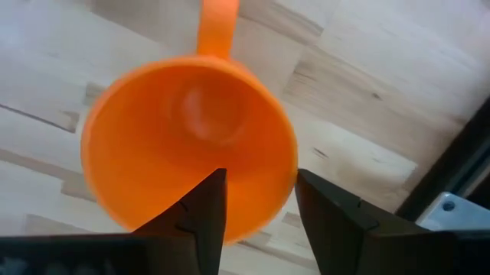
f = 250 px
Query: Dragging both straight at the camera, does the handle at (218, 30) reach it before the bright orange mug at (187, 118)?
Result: yes
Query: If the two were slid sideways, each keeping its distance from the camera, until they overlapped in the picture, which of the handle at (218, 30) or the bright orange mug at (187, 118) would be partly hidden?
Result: the bright orange mug
